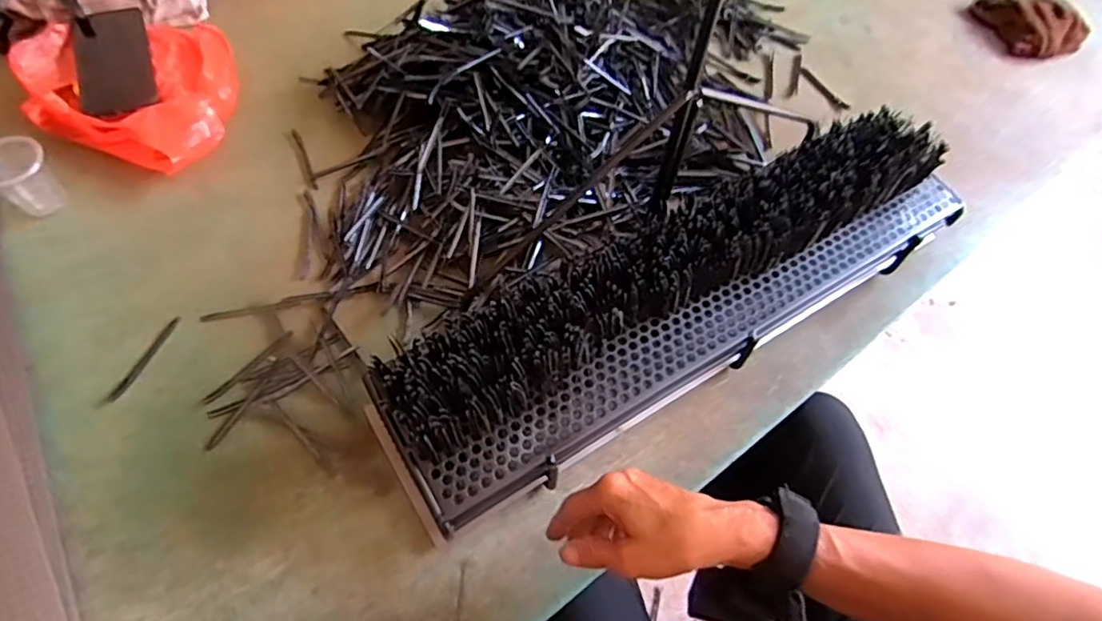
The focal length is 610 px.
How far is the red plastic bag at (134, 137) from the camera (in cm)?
71.9
